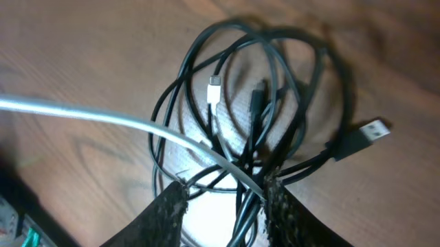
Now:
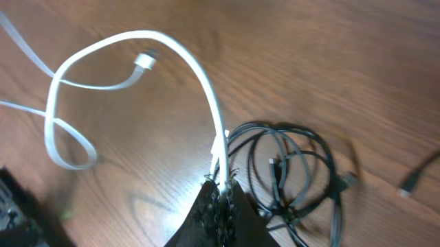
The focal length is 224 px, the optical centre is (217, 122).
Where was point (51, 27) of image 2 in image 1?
out of view
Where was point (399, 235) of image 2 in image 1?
out of view
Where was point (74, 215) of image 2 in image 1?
[26, 164]
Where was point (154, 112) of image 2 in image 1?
[81, 21]
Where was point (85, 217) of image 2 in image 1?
[37, 166]
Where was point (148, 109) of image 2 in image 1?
[72, 16]
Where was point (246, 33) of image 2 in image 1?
out of view
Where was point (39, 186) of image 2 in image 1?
out of view
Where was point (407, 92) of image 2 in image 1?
out of view
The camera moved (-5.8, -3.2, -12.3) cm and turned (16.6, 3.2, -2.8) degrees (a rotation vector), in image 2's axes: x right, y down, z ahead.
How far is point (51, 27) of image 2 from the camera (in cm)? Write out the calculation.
In image 1: out of view, so can't triangulate
Depth ≈ 52.9 cm
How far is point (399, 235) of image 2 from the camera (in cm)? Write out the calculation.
In image 1: out of view, so can't triangulate
Depth ≈ 25.5 cm
